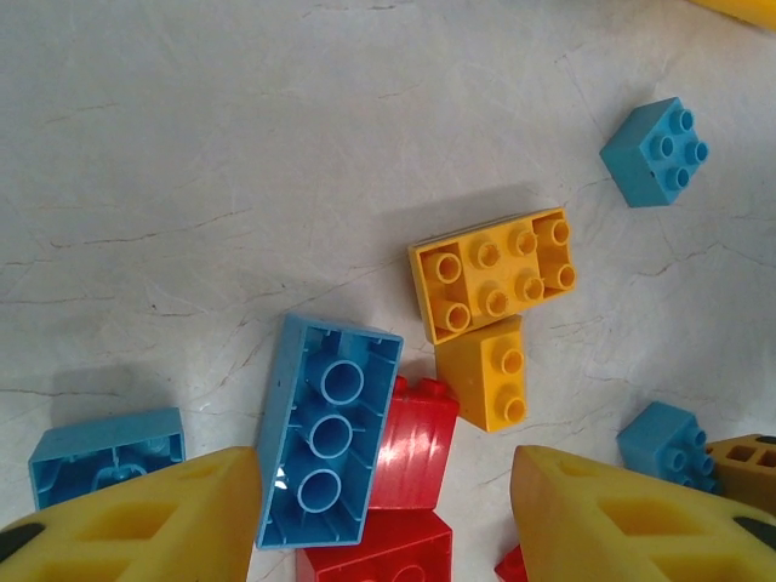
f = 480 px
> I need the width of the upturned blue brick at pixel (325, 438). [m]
0.036 m
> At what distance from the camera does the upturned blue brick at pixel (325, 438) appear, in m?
0.140 m
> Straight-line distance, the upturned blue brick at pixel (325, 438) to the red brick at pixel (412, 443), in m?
0.032 m
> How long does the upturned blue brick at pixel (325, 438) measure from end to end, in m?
0.064 m
